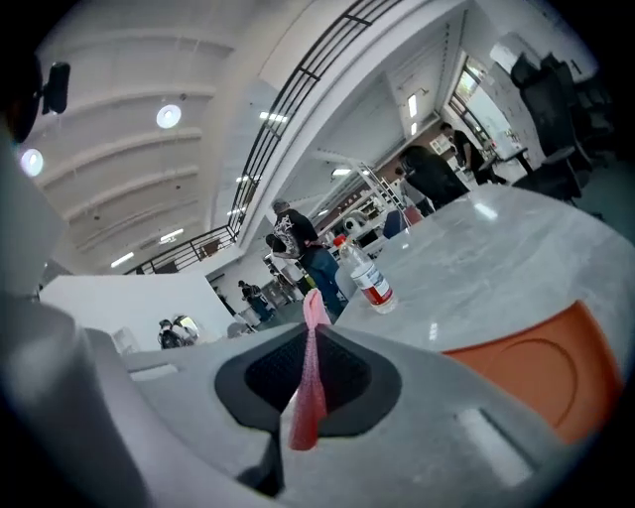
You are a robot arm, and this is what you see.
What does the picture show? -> It shows a fisheye view of a busy indoor workspace with a gray table, a plastic bottle, an orange chair and a pink strip of material near the camera.
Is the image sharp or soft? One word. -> Soft
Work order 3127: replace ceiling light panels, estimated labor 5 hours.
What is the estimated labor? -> 5 hours
depth from camera for the point at x=328, y=154 -> approx. 308 centimetres
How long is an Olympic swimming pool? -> 50 meters
ok so the cloth at x=309, y=377 and the point at x=259, y=145, which one is further away from the camera in this shot -> the point at x=259, y=145
Going by depth from the camera, is the point at x=397, y=313 the nearer one relative to the point at x=346, y=162? True or false? -> true
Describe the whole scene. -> A wide fisheye view shows a large indoor space with a white ceiling, a black railing on an upper level and several people in the background. In front is a round, shiny gray table with a clear plastic bottle with a red cap, next to an orange chair. A pink strip of fabric-like material hangs at the gripper in the foreground.
The point at x=341, y=124 is less than 400 centimetres from camera, true? True or false? -> true
